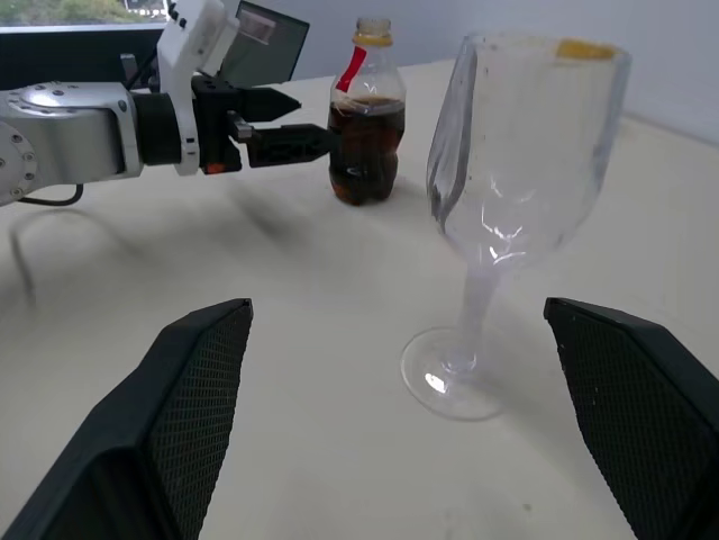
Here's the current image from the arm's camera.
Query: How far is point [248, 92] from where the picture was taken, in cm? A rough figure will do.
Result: 34
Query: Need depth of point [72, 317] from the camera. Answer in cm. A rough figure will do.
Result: 30
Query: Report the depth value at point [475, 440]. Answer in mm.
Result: 237
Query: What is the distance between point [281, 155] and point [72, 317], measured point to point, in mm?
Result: 185
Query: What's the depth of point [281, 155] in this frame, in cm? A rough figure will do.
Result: 34
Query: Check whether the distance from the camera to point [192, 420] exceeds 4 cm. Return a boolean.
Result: True
